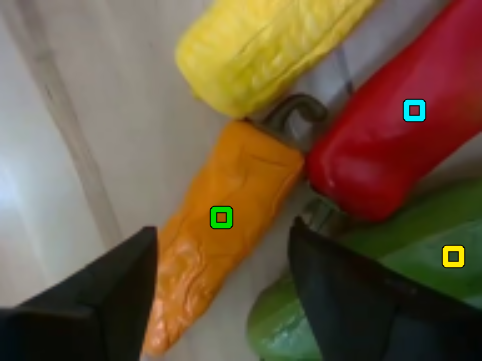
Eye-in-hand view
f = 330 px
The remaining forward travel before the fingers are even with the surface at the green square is 0.5 inches.
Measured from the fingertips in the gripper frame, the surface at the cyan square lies 2.2 inches right, 1.7 inches up and 0.0 inches forward.
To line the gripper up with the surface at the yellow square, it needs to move 2.8 inches right.
